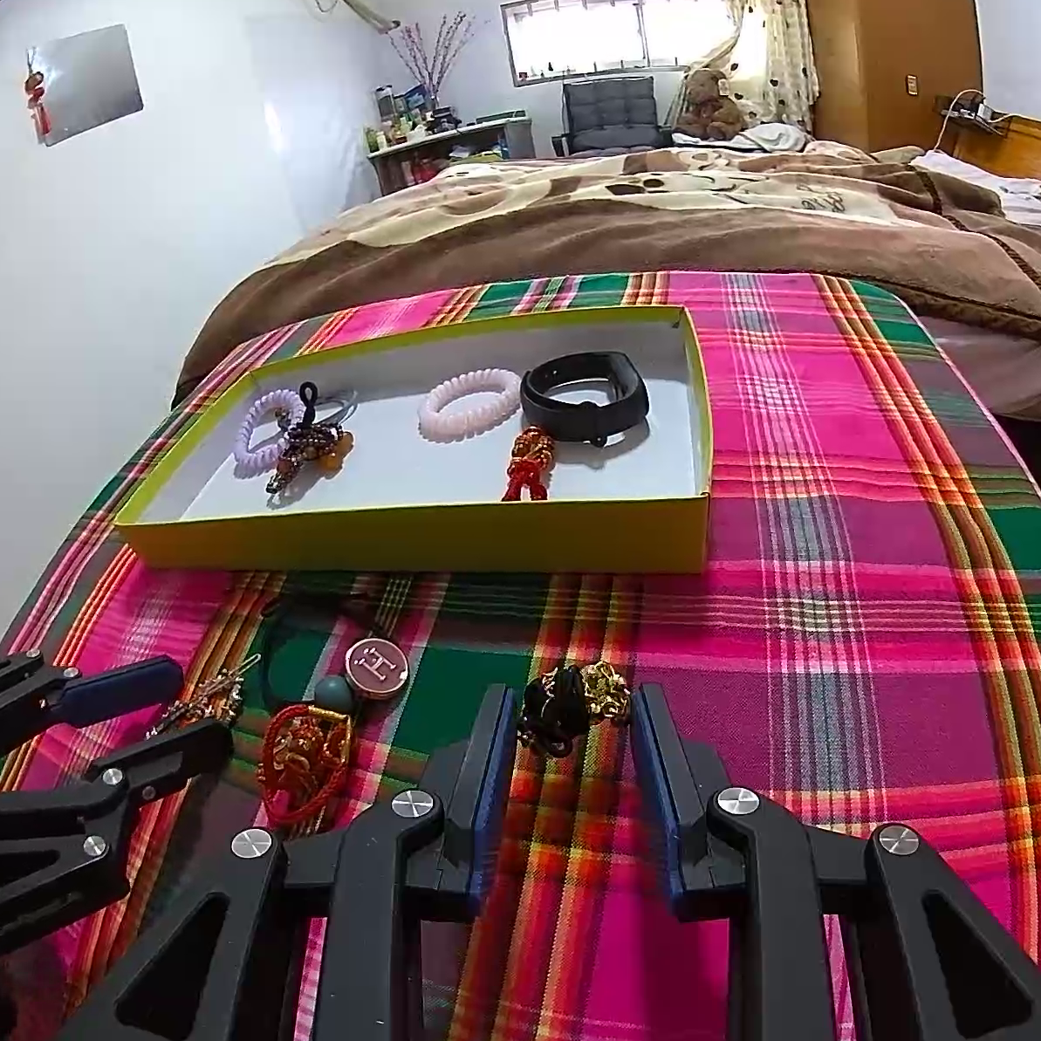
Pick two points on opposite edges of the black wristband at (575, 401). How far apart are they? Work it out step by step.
Physical size ≈ 5.3 cm
Endpoints: (524, 412), (645, 388)
Size in pixels = √((645 - 524)² + (412 - 388)²) = 123 px
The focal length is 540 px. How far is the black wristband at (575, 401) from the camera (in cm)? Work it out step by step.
Depth = focal length × physical size / size in pixels = 540 × 5.3 / 123 = 23.3 cm
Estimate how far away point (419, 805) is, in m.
0.078
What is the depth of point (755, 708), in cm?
13.9
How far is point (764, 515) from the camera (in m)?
0.186
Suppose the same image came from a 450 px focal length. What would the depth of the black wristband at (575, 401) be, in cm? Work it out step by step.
Depth = focal length × physical size / size in pixels = 450 × 5.3 / 123 = 19.4 cm
